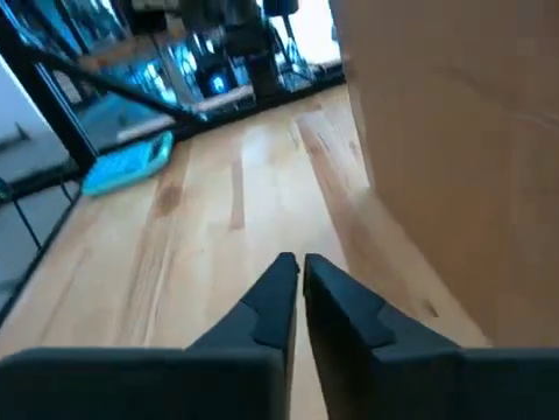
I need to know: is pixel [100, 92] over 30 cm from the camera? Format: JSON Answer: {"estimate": true}
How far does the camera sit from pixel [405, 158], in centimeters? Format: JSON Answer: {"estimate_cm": 28.0}
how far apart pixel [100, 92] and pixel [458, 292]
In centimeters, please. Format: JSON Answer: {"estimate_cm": 63.9}
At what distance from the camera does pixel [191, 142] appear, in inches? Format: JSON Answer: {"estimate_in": 27.7}
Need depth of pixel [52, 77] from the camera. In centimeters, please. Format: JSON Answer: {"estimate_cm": 61.4}
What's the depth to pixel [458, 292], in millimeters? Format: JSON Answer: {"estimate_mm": 268}
